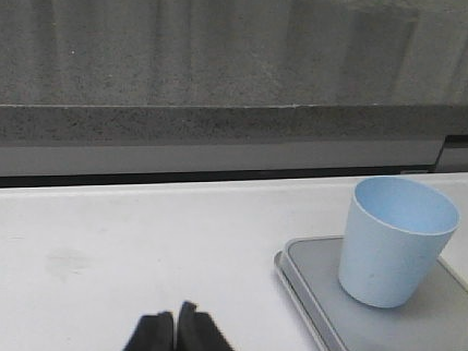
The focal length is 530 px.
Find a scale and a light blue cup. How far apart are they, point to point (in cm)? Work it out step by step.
Scale: at (435, 336), depth: about 39.8 cm
Light blue cup: at (395, 255), depth: about 37.7 cm
Offset across the image: about 7.2 cm
Depth offset = 39.8 - 37.7 = 2.1 cm
Straight-line distance = sqrt(offset across the image^2 + depth offset^2) = sqrt(7.2^2 + 2.1^2) = 7.5 cm
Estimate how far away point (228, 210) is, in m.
0.579
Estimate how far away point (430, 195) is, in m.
0.401
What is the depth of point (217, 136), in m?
0.581
